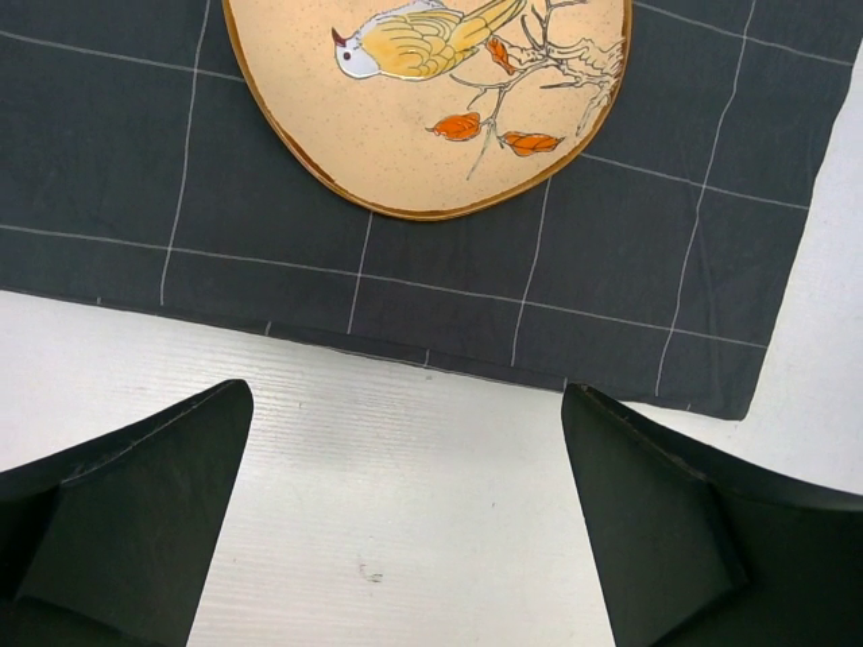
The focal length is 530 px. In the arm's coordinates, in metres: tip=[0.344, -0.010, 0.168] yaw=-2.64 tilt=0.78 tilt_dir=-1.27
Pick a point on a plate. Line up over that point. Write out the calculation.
Plate: at (432, 95)
Where the gripper would land: (365, 331)
Error right in the image ≈ 0.034 m
Error up in the image ≈ 0.124 m
Image right, in the arm's axes = (cos(yaw), sin(yaw)) = (cos(-2.64), sin(-2.64)) = (-0.877, -0.481)
Image up, in the arm's axes = (-sin(yaw), cos(yaw)) = (0.481, -0.877)
Move = error right × image right + error up × image up = 0.034 × (-0.877, -0.481) + 0.124 × (0.481, -0.877) = (0.030, -0.125) m
Target = tip + move = (0.344, -0.010) + (0.030, -0.125) = (0.374, -0.135) m
Distance to move = √(0.030² + (-0.125)²) = 0.129 m
Lined up to begin with (within 0.02 m)? 0.129 ≥ 0.02, so no
